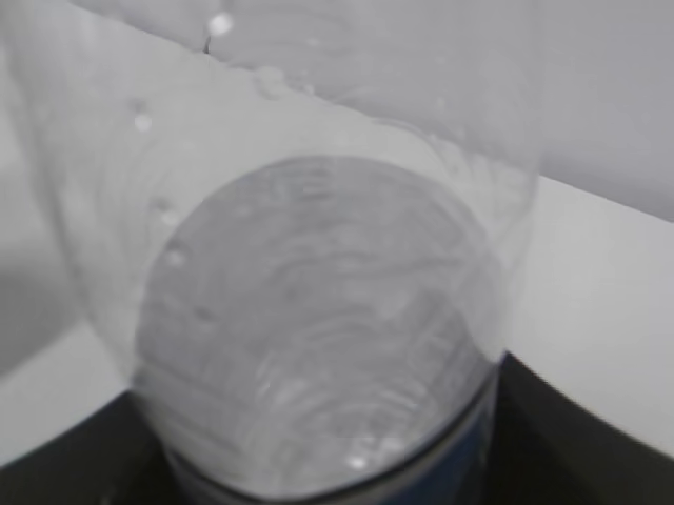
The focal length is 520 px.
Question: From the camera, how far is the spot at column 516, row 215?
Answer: 30.1 centimeters

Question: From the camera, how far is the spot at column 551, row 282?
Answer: 26.0 centimeters

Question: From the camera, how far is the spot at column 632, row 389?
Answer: 21.2 centimeters

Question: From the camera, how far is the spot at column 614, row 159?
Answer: 32.4 centimeters

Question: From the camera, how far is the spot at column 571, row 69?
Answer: 31.2 centimeters

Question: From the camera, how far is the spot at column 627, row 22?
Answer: 28.2 centimeters

